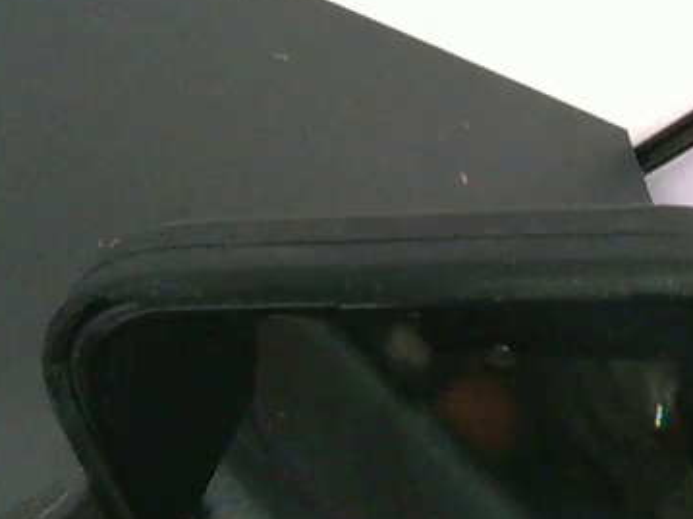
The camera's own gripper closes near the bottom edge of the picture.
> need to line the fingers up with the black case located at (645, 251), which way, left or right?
right
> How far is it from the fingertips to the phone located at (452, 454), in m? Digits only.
0.014
